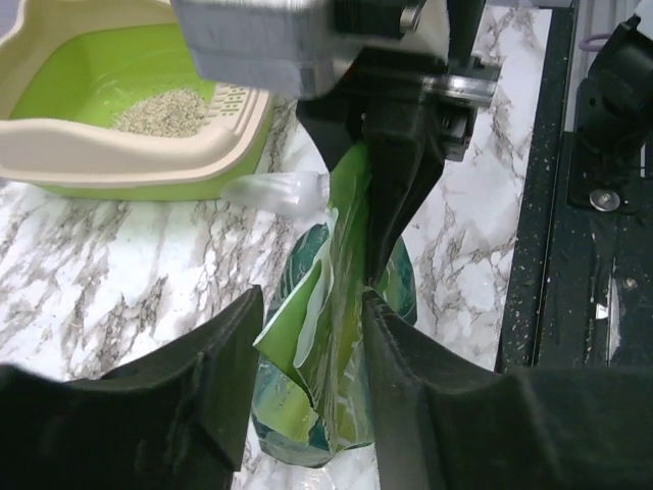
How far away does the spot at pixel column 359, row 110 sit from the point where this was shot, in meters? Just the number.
0.156
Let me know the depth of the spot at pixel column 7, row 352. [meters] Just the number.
0.461
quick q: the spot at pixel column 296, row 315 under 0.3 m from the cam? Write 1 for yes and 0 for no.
1
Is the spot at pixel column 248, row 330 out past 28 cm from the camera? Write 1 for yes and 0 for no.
0
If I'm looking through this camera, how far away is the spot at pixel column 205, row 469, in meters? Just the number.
0.083
